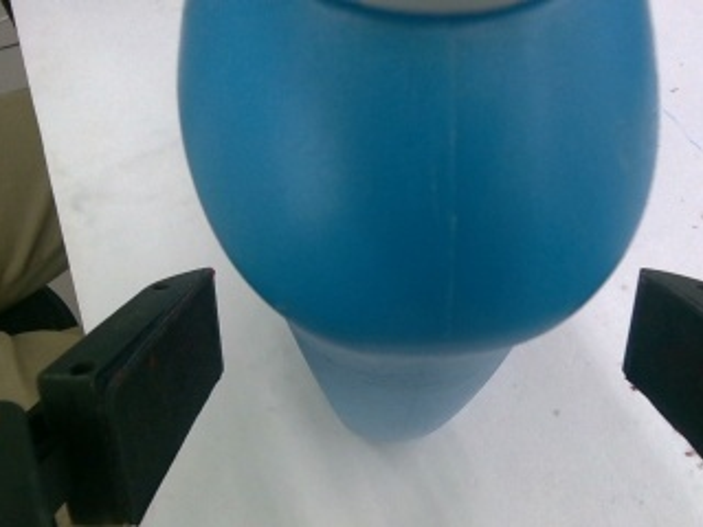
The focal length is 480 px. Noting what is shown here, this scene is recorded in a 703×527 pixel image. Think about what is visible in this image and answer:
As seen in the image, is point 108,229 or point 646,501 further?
point 108,229

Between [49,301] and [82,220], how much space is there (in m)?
0.278

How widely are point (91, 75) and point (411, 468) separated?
0.257 metres

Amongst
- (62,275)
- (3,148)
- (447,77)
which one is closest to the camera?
(447,77)

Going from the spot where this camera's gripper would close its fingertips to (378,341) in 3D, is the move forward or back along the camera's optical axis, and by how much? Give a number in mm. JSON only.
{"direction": "back", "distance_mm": 66}

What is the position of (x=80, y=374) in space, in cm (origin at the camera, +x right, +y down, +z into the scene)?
(-3.4, 1.4, 6.2)

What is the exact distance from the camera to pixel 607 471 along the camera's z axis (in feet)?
0.587

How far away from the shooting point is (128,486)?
0.210 ft

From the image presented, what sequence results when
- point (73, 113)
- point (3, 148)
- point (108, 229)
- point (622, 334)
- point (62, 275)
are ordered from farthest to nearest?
1. point (62, 275)
2. point (3, 148)
3. point (73, 113)
4. point (108, 229)
5. point (622, 334)

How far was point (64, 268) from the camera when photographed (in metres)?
0.445

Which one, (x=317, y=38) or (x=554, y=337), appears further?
(x=554, y=337)

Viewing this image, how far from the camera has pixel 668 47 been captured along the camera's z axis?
257 millimetres

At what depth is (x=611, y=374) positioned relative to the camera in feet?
0.631

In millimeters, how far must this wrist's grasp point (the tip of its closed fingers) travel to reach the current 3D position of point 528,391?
109

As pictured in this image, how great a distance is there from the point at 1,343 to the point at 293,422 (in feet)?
0.865

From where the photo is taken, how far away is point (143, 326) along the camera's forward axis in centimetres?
7.3

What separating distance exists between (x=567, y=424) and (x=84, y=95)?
0.285 m

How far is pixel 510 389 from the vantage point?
19.2cm

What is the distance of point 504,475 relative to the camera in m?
0.181

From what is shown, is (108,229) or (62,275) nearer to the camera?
(108,229)

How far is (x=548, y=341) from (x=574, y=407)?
2.8 cm

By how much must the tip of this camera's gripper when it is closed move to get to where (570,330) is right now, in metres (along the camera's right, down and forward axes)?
(0.079, 0.023, 0.089)

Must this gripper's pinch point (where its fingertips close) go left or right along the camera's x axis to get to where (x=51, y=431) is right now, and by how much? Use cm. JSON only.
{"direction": "left", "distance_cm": 5.3}

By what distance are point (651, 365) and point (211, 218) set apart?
0.083 m

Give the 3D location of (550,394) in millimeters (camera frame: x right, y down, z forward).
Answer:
(81, 53, 191)

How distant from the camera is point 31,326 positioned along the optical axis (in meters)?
0.452

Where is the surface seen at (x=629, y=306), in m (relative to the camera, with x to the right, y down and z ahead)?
(0.122, 0.019, 0.203)
